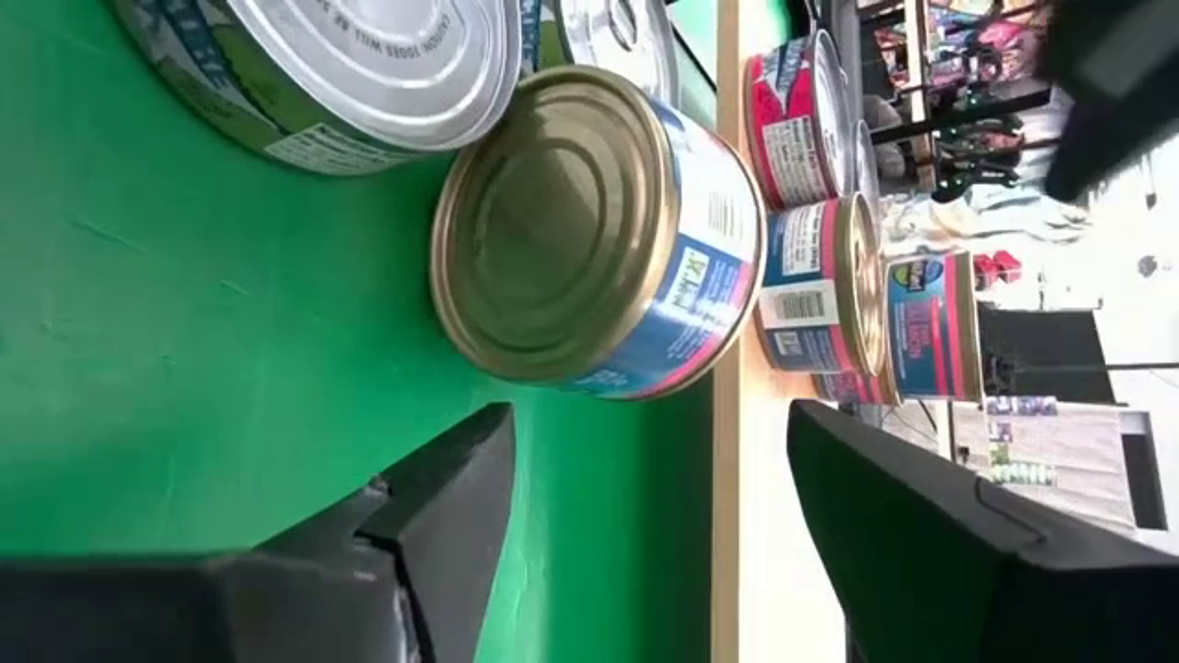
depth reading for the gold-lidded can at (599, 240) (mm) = 134
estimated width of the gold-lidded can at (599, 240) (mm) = 84
